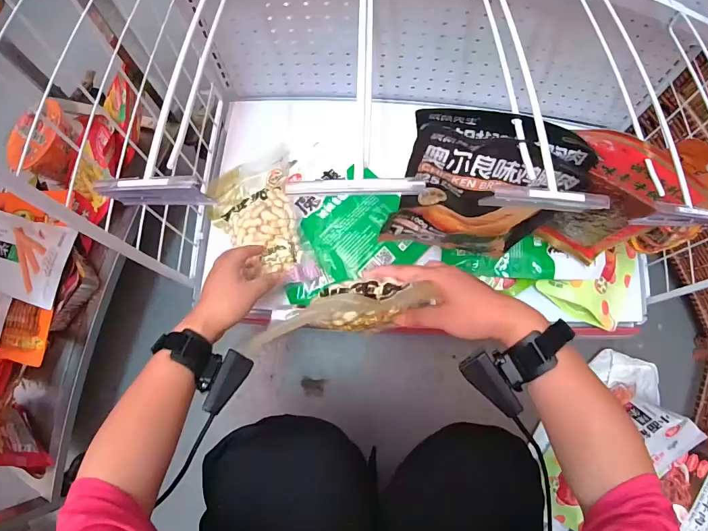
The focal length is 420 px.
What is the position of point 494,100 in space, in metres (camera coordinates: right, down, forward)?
(0.227, -0.264, 0.603)

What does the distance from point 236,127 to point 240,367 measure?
0.402 meters

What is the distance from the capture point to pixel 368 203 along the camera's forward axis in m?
0.578

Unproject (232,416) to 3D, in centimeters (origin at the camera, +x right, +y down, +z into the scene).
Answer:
(-21.3, 26.7, 67.6)

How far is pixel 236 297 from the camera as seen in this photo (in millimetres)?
417

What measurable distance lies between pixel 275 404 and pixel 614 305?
578 mm

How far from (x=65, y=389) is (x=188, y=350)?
0.361 metres

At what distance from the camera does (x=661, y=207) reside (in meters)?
0.233

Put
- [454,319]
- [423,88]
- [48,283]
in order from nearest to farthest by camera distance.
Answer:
[454,319], [48,283], [423,88]

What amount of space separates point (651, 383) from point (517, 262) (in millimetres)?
457

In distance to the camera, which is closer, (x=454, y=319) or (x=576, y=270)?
(x=454, y=319)

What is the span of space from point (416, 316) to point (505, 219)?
12.3 cm

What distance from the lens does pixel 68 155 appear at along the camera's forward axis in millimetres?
548

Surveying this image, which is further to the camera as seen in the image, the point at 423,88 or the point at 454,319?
the point at 423,88

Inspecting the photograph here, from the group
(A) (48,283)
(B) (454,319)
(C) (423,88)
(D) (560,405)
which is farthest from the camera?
(C) (423,88)

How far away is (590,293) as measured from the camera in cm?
52.5

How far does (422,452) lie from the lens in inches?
15.83

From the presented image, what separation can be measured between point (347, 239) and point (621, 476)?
1.430 ft

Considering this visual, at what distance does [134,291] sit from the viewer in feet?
2.478

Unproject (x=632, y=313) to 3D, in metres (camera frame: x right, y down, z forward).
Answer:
(0.435, 0.075, 0.540)

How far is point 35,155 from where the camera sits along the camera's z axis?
51.2cm

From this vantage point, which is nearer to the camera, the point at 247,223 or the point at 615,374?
the point at 247,223

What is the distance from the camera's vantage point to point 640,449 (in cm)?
26.1
